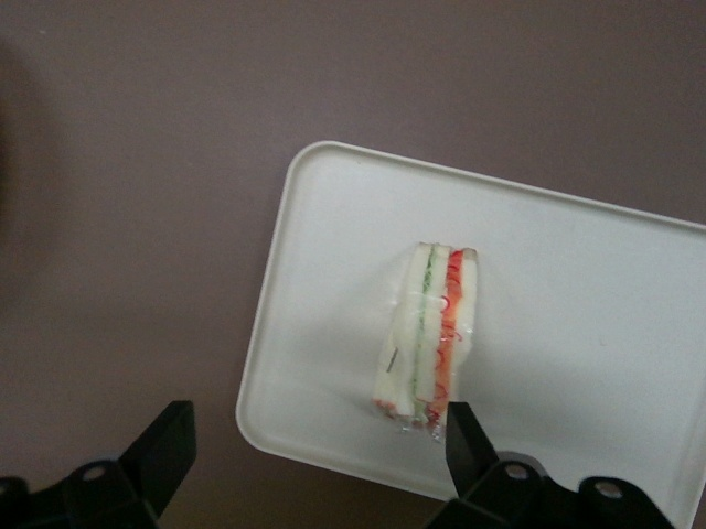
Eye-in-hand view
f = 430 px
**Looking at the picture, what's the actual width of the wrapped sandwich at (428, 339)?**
About 60 mm across.

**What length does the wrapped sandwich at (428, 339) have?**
Roughly 144 mm.

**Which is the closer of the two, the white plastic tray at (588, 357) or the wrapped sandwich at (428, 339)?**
Looks like the wrapped sandwich.

